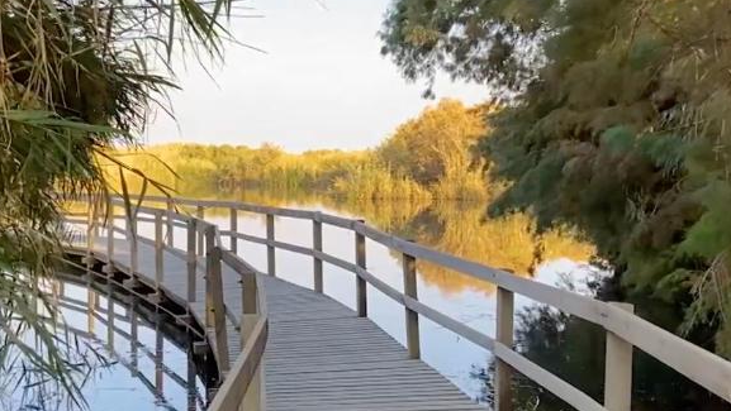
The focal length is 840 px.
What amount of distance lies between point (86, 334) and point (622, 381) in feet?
6.17

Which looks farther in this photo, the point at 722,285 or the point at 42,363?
the point at 722,285

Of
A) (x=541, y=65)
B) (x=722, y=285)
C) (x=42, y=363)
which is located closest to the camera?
(x=42, y=363)

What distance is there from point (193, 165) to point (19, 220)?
24.7 metres

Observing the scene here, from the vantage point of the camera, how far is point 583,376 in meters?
7.72

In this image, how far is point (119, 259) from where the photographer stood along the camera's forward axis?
11.1 meters

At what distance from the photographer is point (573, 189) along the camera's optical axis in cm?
983

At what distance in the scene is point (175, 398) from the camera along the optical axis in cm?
713

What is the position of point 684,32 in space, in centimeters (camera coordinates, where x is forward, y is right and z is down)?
(415, 159, -86)

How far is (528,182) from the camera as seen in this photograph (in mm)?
10267

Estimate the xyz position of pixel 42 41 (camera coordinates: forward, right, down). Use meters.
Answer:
(2.14, -0.84, -0.43)

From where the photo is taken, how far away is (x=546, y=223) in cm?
1081

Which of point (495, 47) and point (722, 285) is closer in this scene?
point (722, 285)

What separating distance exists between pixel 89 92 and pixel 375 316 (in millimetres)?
7845

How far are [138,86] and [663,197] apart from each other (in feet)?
23.1

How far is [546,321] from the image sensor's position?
1064cm

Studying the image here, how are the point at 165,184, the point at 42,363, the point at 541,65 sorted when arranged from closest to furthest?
1. the point at 42,363
2. the point at 165,184
3. the point at 541,65

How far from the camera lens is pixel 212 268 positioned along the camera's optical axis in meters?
5.90

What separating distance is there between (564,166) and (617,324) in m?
6.82

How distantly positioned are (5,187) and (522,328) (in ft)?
28.5

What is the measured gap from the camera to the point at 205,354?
7800mm

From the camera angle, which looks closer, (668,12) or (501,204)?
(668,12)

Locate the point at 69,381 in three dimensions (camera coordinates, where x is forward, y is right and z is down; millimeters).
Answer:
(2374, -843, 500)
